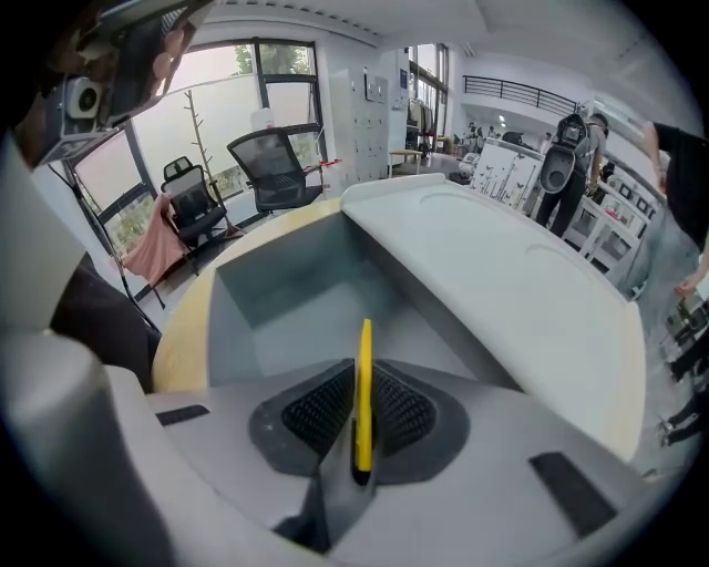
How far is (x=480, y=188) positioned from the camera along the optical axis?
0.207 meters

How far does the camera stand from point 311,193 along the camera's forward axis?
4.313 ft

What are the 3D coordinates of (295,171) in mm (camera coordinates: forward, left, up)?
(1020, 442, 758)

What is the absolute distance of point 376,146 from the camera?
244.9 centimetres

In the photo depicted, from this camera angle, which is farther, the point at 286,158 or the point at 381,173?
the point at 381,173

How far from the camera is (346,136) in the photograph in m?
2.140

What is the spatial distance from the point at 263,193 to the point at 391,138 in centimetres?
277.7

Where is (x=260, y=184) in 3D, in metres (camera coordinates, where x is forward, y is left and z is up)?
(1.080, 0.747, 0.724)

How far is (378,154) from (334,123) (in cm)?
93.6

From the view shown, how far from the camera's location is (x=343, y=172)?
2622 mm

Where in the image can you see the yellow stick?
(365, 338)

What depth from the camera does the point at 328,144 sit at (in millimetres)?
2450

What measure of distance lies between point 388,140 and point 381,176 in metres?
0.707

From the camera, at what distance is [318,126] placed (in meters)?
2.268

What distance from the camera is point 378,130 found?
2266 mm

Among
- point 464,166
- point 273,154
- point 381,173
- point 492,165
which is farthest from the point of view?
point 381,173

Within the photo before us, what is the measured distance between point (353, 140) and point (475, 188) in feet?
9.005

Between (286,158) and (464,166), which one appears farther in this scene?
(464,166)

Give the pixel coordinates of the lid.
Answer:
(499, 277)
